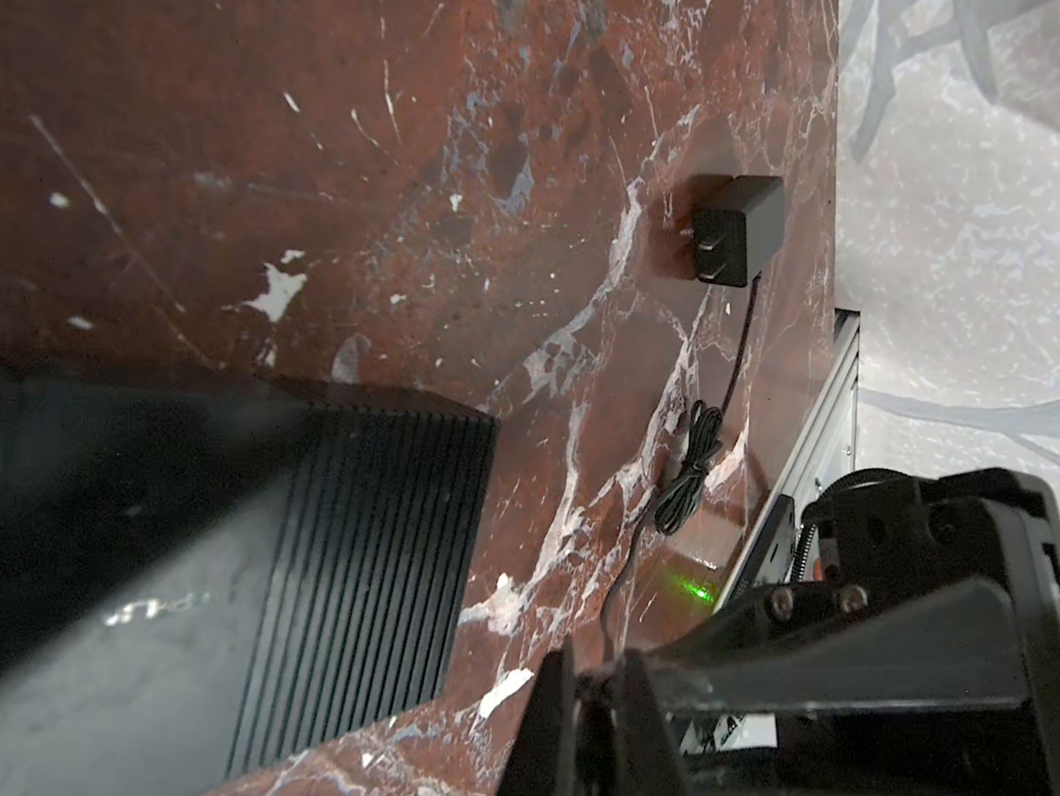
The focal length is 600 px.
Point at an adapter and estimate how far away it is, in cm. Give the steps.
Location: (738, 217)
Edge pixels: (739, 177), (739, 286)
Size in the image = 286 - 177 = 109 px
Actual size ≈ 4.9 cm
Depth = focal length * actual size / size in the image = 600 * 4.9 / 109 = 27.0 cm
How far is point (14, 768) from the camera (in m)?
0.081
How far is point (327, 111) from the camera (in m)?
0.128
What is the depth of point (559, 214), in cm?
19.7
